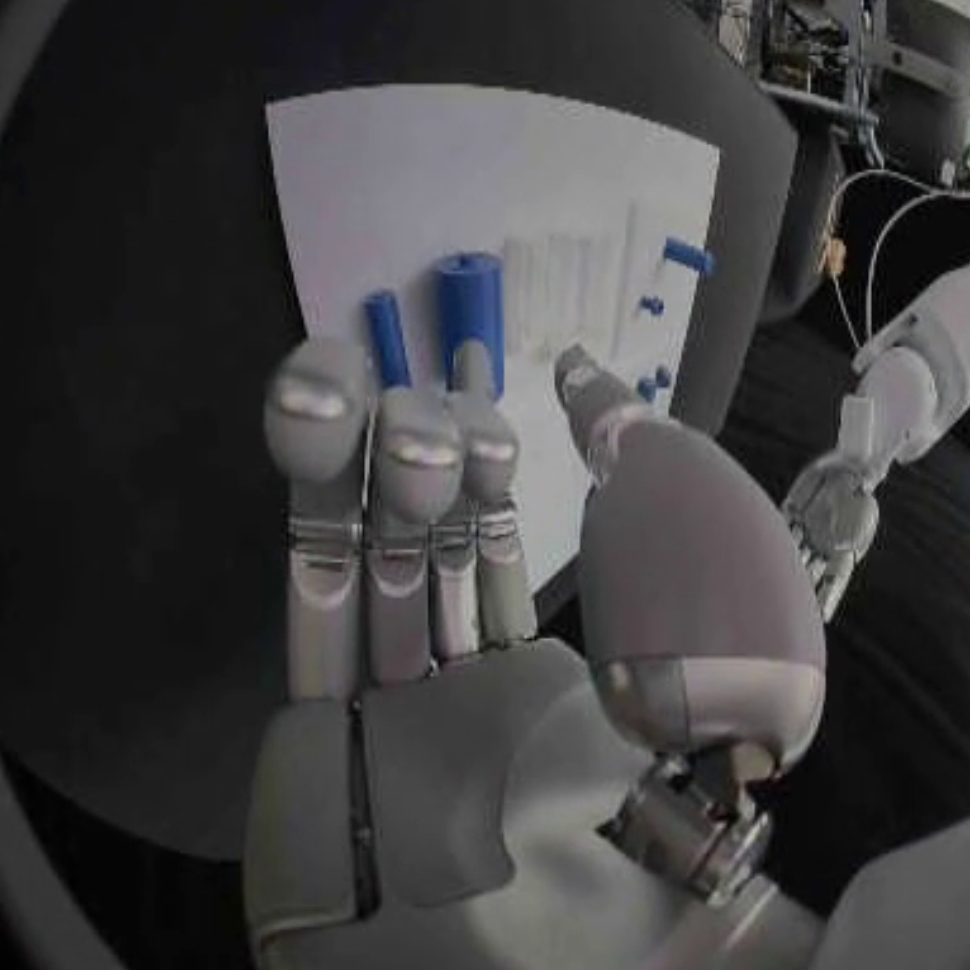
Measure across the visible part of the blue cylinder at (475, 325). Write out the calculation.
Physical size ≈ 3.0 cm
Edges: (439, 325), (502, 325)
Size in pixels = 502 - 439 = 63 px
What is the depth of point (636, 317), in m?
0.283
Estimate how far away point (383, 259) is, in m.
0.134
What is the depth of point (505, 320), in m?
0.194
